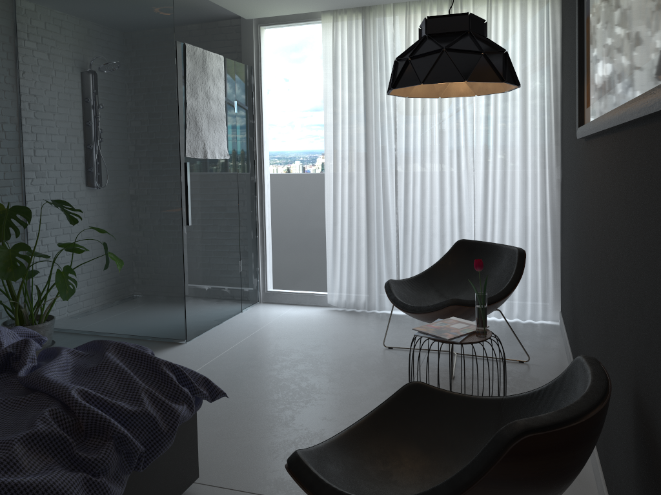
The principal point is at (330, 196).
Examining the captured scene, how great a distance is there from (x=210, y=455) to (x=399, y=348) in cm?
165

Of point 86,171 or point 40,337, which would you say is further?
point 86,171

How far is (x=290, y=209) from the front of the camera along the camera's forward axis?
5049 mm

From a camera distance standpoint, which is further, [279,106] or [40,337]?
[279,106]

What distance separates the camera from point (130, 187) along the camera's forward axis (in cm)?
407

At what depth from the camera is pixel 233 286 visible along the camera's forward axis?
466 cm

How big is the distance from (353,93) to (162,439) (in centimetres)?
342

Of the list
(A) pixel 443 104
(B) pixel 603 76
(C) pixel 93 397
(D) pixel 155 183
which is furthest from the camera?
(A) pixel 443 104

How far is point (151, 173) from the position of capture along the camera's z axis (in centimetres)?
401

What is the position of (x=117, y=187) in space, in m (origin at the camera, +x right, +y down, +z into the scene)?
(-1.54, -0.07, 4.11)

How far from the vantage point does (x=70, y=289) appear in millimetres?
3503

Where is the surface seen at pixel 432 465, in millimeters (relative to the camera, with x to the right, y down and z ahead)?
(319, 843, 1788)

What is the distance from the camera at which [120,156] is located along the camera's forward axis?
4.08m

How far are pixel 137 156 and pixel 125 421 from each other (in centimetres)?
266

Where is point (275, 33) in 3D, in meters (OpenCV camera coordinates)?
(-0.48, -1.43, 4.99)

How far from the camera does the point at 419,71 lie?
7.95 ft

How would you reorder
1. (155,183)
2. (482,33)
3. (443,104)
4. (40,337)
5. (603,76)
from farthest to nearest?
(443,104) > (155,183) > (482,33) > (40,337) > (603,76)

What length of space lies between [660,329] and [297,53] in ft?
13.6

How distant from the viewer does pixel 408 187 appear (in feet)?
15.0

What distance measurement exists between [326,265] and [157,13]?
243 centimetres

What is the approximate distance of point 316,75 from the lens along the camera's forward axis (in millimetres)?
4897

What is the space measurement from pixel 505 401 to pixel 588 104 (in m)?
1.34

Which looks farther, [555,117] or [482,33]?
[555,117]
